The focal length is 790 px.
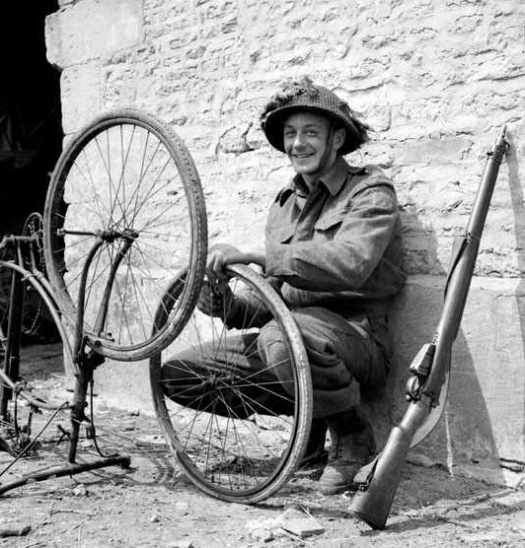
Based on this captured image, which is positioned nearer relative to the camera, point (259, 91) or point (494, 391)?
point (494, 391)

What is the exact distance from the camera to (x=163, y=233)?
482 cm

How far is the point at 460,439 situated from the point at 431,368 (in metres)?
0.66

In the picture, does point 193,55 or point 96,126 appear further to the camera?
point 193,55

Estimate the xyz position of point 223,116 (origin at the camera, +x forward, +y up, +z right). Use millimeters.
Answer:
(4507, 900, -223)

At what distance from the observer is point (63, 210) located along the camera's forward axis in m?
8.61

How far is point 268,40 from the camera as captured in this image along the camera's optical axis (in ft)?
13.9

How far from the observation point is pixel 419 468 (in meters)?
3.65

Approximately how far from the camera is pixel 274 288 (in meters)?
3.72

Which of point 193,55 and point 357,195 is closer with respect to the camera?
point 357,195

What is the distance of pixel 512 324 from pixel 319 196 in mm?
1011

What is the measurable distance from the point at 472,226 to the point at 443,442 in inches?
40.6

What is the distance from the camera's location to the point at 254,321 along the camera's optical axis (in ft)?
12.4

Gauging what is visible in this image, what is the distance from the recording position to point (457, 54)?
353 centimetres

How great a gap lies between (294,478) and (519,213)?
1.52m

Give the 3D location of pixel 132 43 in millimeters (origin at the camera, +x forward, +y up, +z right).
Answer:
(4977, 1456, -820)

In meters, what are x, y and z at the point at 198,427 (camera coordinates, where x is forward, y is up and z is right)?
(4.44, -0.87, -0.36)

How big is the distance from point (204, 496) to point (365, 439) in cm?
75

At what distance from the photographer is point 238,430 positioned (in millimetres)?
4350

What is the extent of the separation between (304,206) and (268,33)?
46.4 inches

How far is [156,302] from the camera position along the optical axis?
15.9 feet
